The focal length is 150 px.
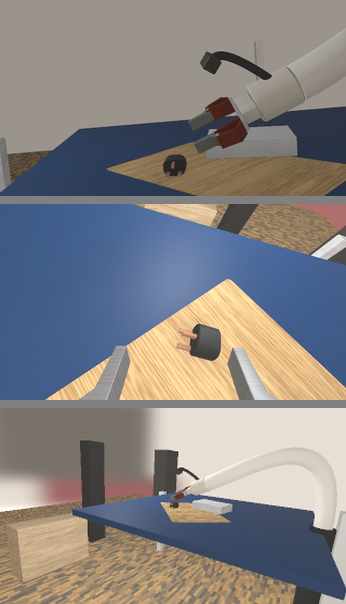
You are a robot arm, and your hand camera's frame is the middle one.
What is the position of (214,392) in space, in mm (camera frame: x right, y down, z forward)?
(52, 112, 182)

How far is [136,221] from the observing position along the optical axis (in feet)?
1.06

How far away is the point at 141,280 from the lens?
9.60 inches

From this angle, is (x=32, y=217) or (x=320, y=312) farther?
(x=320, y=312)

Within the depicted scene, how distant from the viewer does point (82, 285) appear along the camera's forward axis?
21.3cm

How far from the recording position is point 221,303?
0.856ft

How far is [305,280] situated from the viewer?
373 mm

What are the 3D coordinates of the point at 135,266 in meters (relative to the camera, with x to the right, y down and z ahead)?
(-0.065, -0.062, 0.257)

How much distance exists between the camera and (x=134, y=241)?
29.0 centimetres

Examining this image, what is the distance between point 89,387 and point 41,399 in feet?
0.13

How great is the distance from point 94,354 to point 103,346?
0.01 metres

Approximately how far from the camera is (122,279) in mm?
236

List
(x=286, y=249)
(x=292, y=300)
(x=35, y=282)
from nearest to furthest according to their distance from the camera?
(x=35, y=282)
(x=292, y=300)
(x=286, y=249)

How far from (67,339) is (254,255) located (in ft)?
1.37

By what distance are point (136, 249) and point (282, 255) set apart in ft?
1.32

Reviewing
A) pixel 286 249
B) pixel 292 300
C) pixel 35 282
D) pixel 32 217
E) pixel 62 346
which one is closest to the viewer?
pixel 62 346

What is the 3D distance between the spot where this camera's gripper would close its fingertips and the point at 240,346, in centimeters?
15.2

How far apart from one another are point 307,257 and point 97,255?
577mm

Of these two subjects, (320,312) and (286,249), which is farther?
(286,249)

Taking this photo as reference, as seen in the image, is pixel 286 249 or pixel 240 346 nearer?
pixel 240 346

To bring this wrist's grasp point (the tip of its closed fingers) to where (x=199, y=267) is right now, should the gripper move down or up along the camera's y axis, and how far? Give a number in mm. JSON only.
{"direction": "up", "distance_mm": 112}

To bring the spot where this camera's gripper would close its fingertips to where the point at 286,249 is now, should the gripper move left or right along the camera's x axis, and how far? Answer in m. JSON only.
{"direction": "right", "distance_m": 0.336}

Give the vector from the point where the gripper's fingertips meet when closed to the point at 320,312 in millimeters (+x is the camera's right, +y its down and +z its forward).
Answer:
(319, -19, 208)

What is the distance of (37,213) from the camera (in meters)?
0.26

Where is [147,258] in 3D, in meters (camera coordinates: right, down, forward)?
(-0.048, -0.081, 0.274)

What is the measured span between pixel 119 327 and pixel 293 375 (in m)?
0.27

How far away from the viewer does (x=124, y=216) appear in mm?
324
